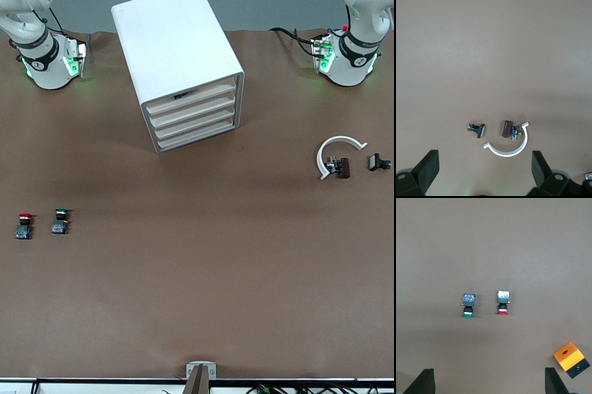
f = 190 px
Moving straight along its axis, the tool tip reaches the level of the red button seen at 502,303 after 44 centimetres.
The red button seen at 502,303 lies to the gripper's right.
